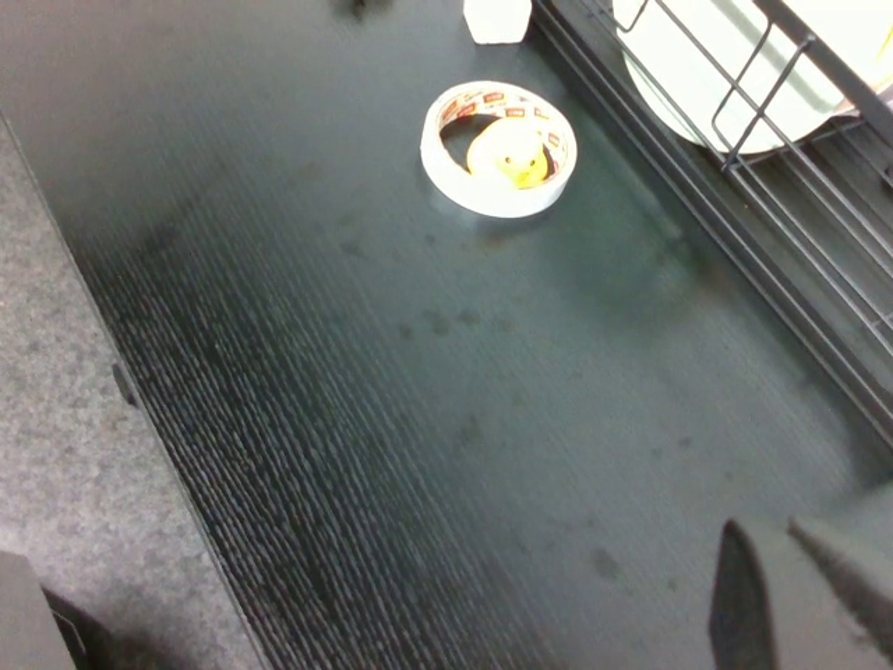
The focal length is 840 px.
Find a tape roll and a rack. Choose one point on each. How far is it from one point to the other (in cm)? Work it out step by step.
Tape roll: pixel (494, 98), depth ~ 53.0 cm
Rack: pixel (801, 212), depth ~ 55.3 cm
Difference in the image plane ~ 21.1 cm
Depth difference = 55.3 - 53.0 = 2.3 cm
Total distance = sqrt(difference in the image plane**2 + depth difference**2) = sqrt(21.1**2 + 2.3**2) = 21.2 cm
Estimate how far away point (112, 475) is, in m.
1.17
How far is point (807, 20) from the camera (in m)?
0.52
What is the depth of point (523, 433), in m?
0.43
